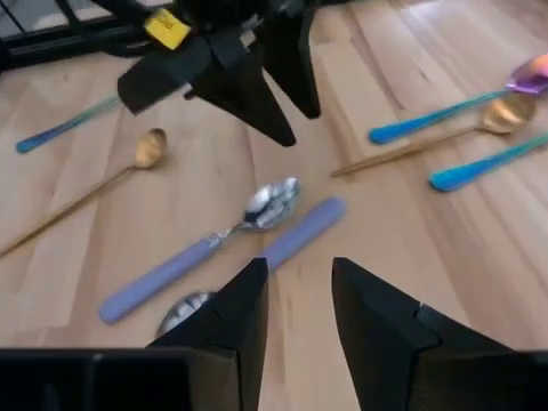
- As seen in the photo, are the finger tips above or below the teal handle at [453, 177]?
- Below
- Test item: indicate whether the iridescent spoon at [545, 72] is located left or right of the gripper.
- Right
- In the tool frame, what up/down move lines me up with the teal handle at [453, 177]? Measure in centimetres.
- Down 2.2 centimetres
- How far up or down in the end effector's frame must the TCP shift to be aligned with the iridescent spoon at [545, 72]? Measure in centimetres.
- Up 5.4 centimetres
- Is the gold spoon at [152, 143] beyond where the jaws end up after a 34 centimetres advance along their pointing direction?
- No
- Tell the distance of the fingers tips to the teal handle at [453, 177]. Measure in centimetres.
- ~22.1 centimetres
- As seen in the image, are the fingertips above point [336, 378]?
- Yes
